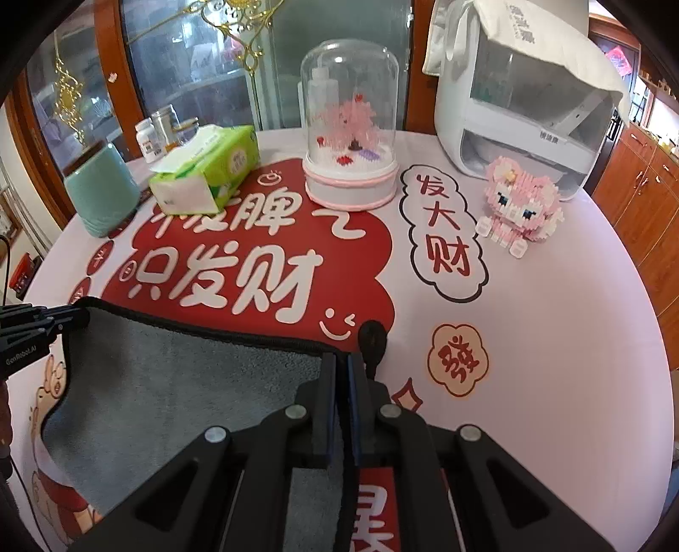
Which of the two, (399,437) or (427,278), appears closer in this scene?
(399,437)

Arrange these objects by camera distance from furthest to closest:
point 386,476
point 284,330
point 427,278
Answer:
point 427,278 → point 284,330 → point 386,476

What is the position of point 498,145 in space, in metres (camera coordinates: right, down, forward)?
(0.199, -0.185, 0.245)

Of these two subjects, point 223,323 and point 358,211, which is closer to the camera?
point 223,323

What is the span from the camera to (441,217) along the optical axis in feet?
0.845

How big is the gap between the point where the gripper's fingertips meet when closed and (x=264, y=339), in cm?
6.9

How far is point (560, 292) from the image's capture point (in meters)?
0.199

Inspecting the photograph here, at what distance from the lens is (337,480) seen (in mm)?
120

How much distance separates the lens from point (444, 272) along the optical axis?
8.48 inches

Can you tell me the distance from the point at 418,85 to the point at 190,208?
0.431m

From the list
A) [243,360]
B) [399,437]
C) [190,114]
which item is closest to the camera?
[399,437]

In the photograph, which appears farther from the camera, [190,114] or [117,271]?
[190,114]

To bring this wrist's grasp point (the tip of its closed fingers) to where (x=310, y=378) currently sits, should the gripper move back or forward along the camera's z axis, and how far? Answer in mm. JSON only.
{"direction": "forward", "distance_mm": 25}

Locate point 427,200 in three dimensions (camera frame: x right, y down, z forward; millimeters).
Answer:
(100, -105, 274)

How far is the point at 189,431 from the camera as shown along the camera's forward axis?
0.449 feet

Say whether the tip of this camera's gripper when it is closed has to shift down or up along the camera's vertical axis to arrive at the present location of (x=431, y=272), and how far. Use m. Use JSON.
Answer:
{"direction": "up", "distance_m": 0.053}

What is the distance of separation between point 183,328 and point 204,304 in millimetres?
31

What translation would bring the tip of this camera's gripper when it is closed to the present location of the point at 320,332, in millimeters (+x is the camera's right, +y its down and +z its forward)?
(-16, -7, 57)

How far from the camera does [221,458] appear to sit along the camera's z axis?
0.054 meters

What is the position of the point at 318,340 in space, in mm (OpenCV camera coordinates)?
(-16, 35, 183)

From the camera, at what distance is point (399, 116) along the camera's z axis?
0.412 metres

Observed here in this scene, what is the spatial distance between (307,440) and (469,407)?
0.435ft

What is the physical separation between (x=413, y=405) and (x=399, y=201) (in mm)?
212

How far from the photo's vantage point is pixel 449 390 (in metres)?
0.159

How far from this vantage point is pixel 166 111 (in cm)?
32.4

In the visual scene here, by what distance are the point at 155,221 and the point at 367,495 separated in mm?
378

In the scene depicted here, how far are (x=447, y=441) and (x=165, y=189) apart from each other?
339 mm
